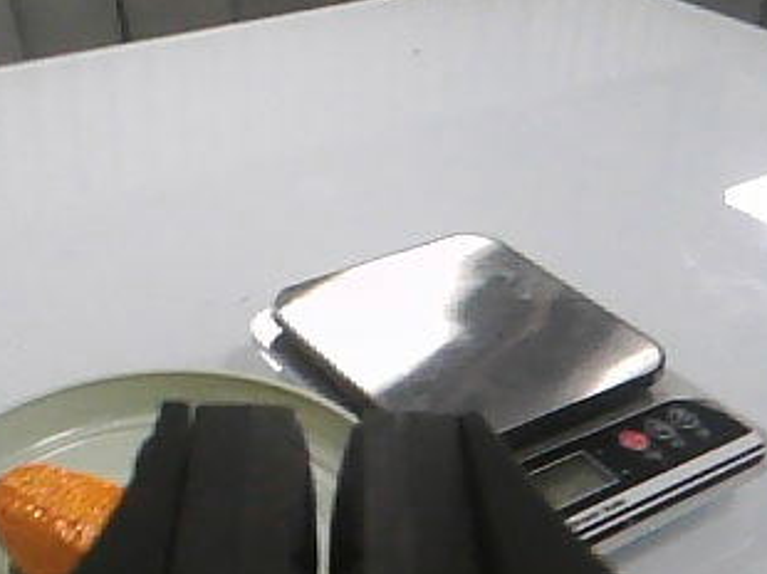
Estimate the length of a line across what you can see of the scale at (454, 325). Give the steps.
Actual span: about 19.9 cm
Opposite edges: (334, 272), (716, 491)
Span in the image = sqrt((716 - 334)^2 + (491 - 272)^2) = 440 px
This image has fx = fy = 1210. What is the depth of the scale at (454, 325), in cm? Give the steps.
Depth = focal length * actual span / span in the image = 1210 * 19.9 / 440 = 54.7 cm
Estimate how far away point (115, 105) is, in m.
0.870
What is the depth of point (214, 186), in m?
0.757
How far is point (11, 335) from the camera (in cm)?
60.6
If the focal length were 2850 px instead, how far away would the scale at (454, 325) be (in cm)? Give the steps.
Depth = focal length * actual span / span in the image = 2850 * 19.9 / 440 = 128.9 cm
